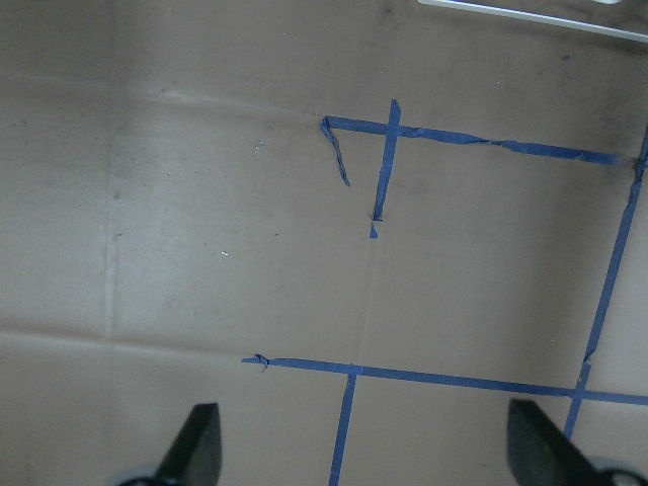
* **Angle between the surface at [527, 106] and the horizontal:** 0 deg
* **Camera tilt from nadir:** 13 deg
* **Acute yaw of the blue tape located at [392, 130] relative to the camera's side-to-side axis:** 82 deg
